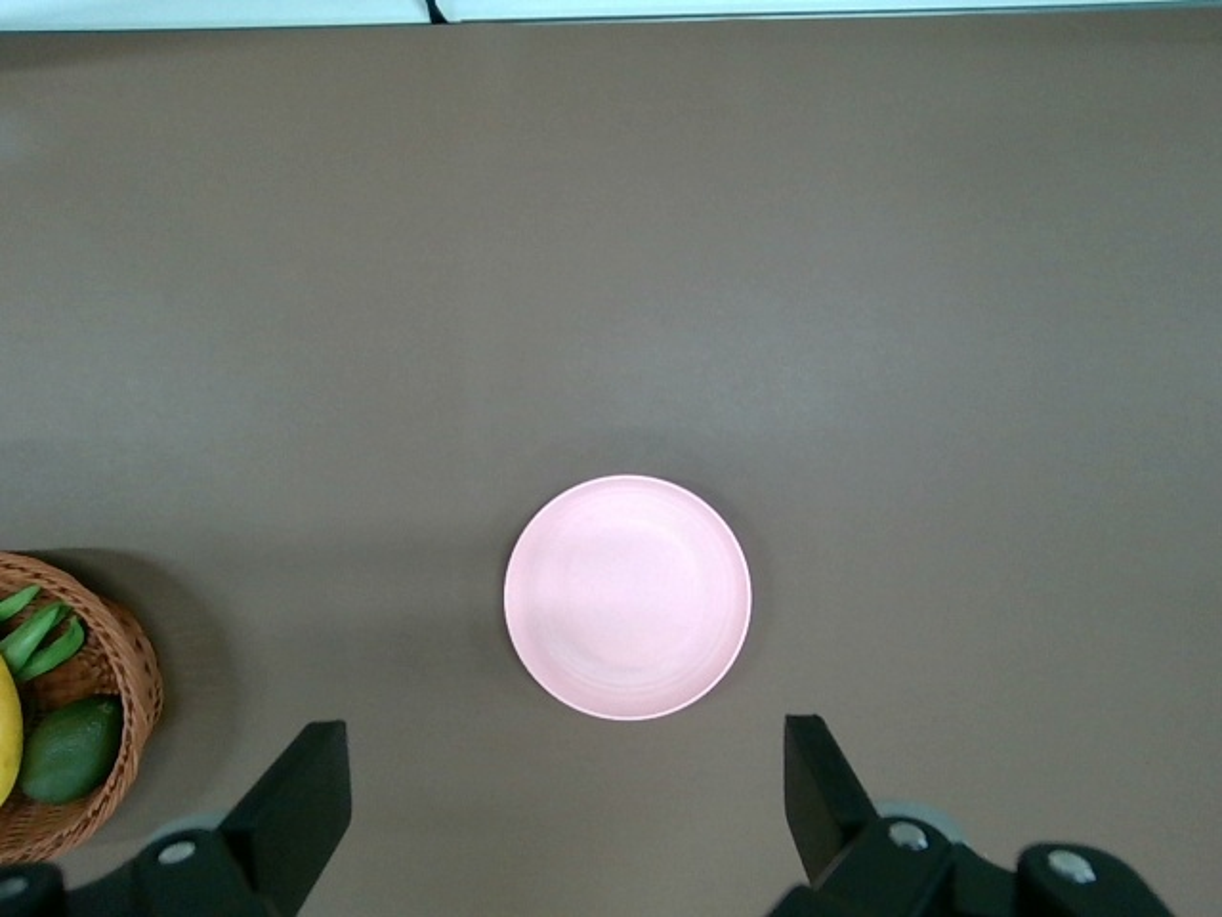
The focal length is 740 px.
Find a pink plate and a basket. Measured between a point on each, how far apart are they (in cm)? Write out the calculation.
Pink plate: pixel (625, 581), depth ~ 60.6 cm
Basket: pixel (117, 663), depth ~ 55.2 cm
Difference in the image plane ~ 38.7 cm
Depth difference = 60.6 - 55.2 = 5.4 cm
Distance = sqrt(difference in the image plane**2 + depth difference**2) = sqrt(38.7**2 + 5.4**2) = 39.1 cm
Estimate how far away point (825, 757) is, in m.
0.128
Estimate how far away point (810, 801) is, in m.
0.127
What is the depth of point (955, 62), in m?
0.596
